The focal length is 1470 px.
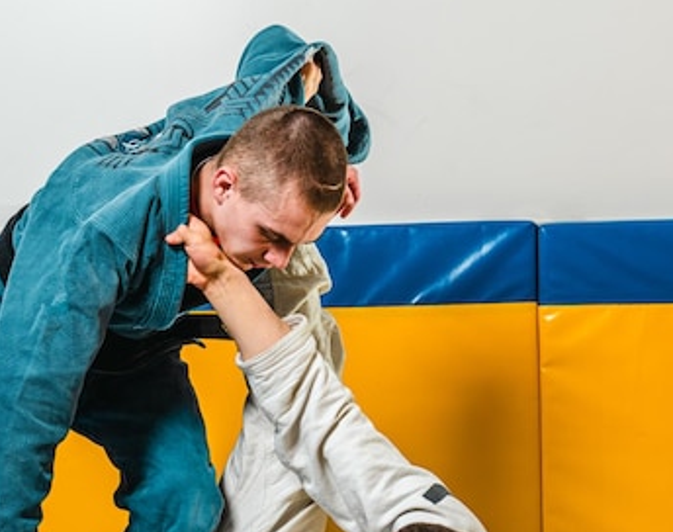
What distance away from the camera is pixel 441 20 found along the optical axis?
3411 millimetres

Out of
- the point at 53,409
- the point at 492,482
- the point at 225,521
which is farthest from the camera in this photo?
the point at 492,482

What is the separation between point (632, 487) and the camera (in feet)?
10.5

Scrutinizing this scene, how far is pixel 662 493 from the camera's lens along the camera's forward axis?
320 centimetres

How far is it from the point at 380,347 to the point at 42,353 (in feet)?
4.14

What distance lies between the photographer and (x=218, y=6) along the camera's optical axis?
3411mm

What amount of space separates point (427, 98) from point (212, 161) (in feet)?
4.12

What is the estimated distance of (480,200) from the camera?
11.2ft

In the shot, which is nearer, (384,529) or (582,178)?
(384,529)

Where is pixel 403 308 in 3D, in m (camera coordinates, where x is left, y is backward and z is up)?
(-0.15, -3.23, -0.09)

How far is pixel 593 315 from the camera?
3.22m

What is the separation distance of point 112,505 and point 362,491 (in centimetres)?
111

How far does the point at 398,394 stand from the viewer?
321 centimetres

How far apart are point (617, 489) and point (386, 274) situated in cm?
68

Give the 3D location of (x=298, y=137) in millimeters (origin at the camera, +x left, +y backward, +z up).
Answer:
(55, -2105, 182)

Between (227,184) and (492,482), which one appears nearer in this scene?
(227,184)

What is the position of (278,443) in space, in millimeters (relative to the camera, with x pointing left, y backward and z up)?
(88, -2257, -273)

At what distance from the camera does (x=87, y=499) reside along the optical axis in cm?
319

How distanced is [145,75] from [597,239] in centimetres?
109

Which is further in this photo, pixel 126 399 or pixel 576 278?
pixel 576 278

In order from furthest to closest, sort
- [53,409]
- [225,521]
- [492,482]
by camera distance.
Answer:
[492,482] > [225,521] > [53,409]

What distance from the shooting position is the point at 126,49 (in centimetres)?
342

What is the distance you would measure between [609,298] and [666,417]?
28 cm
